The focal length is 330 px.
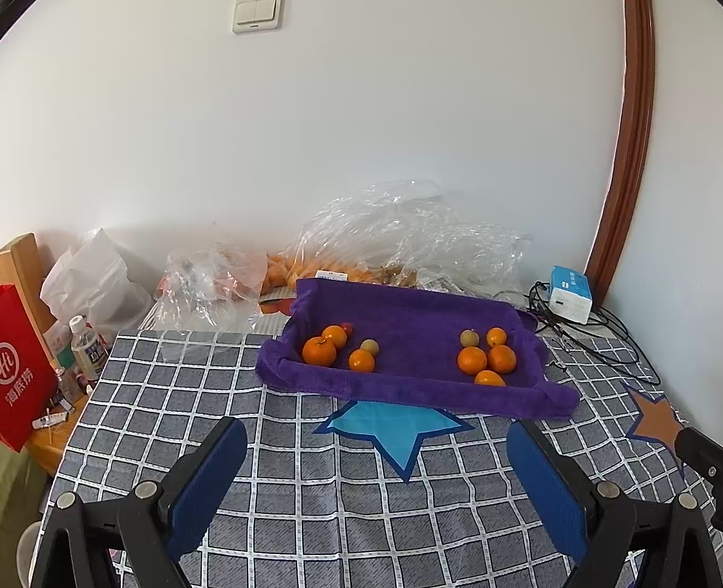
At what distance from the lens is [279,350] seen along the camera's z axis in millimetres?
371

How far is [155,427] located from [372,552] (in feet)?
0.883

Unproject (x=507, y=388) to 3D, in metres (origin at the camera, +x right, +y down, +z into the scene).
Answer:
(0.171, 0.108, 0.346)

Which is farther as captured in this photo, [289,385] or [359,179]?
[359,179]

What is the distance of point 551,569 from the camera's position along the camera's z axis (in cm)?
17.9

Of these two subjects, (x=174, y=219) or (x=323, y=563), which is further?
(x=174, y=219)

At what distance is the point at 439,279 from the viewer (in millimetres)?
557

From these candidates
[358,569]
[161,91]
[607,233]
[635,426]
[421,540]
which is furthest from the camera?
[607,233]

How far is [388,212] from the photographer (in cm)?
58.0

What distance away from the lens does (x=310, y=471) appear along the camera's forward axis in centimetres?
28.0

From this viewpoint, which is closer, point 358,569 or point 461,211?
point 358,569

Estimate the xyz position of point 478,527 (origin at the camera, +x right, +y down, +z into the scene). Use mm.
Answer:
(104, 208, 226)

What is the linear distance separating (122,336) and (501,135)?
0.751 m

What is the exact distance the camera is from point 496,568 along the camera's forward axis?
0.624 ft

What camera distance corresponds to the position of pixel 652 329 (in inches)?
19.45

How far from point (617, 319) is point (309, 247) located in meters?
0.714

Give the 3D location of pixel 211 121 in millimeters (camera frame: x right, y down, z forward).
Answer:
(-284, -331, 512)

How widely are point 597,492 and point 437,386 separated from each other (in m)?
0.301

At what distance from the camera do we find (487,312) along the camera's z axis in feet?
1.687

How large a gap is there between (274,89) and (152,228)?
0.377m

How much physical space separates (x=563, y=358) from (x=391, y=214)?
387mm

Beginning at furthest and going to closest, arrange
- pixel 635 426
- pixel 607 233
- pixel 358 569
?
pixel 607 233 → pixel 635 426 → pixel 358 569

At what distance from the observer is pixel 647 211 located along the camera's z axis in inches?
19.98
